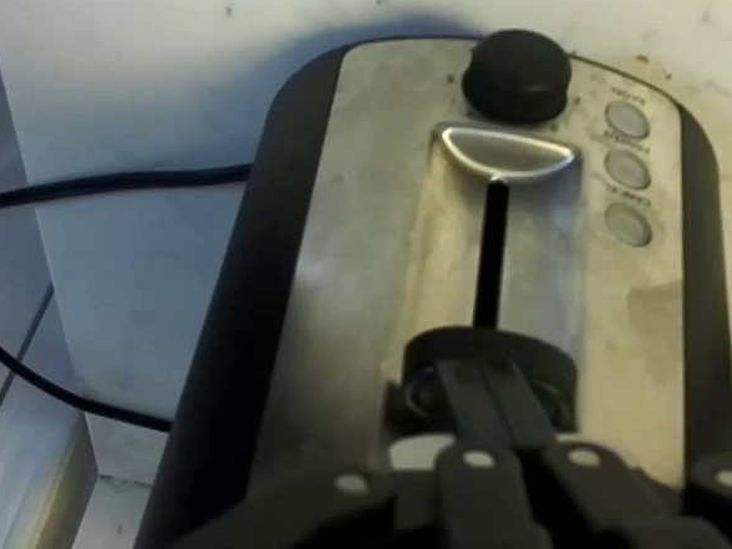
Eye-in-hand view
> Please tell me the depth of the toaster lever at (489, 346) as seen from the camera. [inches]
~7.2 inches.
> What's the depth to the spot at (548, 217) (inches)?
~9.4 inches.
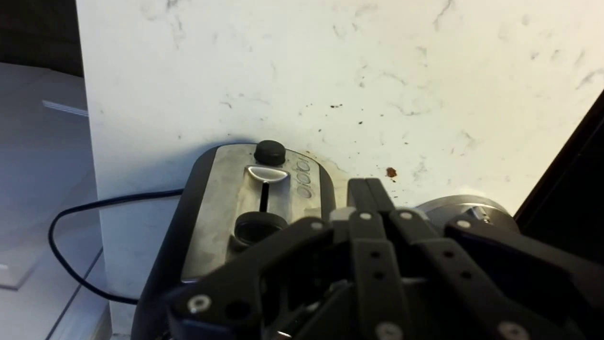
> Please tell me the depth of the spot at (97, 38) as seen from the camera. [inches]
~12.3 inches.
> What's the depth to the dial at (270, 153) (inches)?
~12.4 inches.
